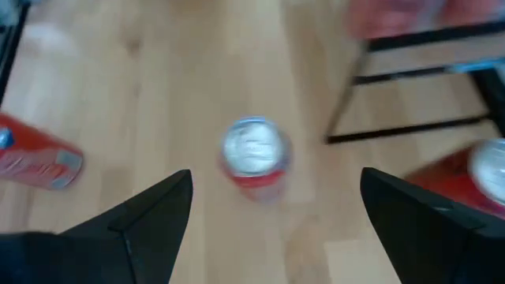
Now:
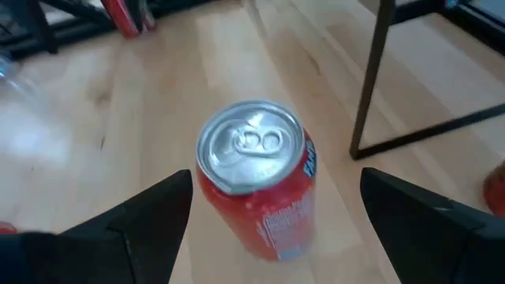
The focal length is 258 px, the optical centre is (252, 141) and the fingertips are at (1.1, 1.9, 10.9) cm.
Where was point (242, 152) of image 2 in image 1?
[248, 153]
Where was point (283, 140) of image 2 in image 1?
[274, 149]
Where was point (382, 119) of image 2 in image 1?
[356, 115]
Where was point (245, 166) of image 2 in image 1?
[248, 161]
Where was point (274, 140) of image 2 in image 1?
[268, 148]
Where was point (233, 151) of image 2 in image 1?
[242, 150]
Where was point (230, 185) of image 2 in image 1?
[237, 171]
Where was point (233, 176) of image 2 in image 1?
[239, 166]
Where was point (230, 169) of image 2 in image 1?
[239, 161]
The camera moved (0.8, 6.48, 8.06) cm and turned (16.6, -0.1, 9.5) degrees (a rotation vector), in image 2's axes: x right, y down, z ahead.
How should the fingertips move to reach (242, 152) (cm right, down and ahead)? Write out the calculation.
In image 1: (248, 153)
Lens distortion: small
Corrected for the turn = (248, 153) rotated by (-16.6, 0.1, -9.5) degrees = (257, 231)
Shift in y = 231 − 152 = 79 px
Pixels from centre = 231 − 141 = 90 px
Depth = (focal length × move down − pixels from centre × move ahead) / shift = (258 × 6.48 − 90 × 8.06) / 79 = (1671.84 − 725.4) / 79 = 946.44 / 79 = 12.0 cm
Right of the camera = (x − centre x) × depth / focal length = (242 − 252) × 12.0 / 258 = -0.5 cm
Down from the camera = (y − centre y) × depth / focal length = (152 − 141) × 12.0 / 258 = 0.5 cm
Offset = (right, down, depth) − fingertips = (-0.5, 0.5, 12.0) − (1.1, 1.9, 10.9) = (-1.6, -1.4, 1.1) cm
Is that point where the fingertips would close? maybe
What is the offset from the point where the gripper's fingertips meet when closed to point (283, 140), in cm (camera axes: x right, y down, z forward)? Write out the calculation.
In image 1: (274, 149)
Lens distortion: small
Corrected for the turn = (274, 149) rotated by (-16.6, 0.1, -9.5) degrees = (283, 222)
Shift in y = 222 − 140 = 82 px
Pixels from centre = 222 − 141 = 81 px
Depth = (focal length × move down − pixels from centre × move ahead) / shift = (258 × 6.48 − 81 × 8.06) / 82 = (1671.84 − 652.86) / 82 = 1018.98 / 82 = 12.4 cm
Right of the camera = (x − centre x) × depth / focal length = (283 − 252) × 12.4 / 258 = 1.5 cm
Down from the camera = (y − centre y) × depth / focal length = (140 − 141) × 12.4 / 258 = 0.0 cm
Offset = (right, down, depth) − fingertips = (1.5, 0.0, 12.4) − (1.1, 1.9, 10.9) = (0.4, -1.9, 1.5) cm
Is that point where the fingertips would close? no
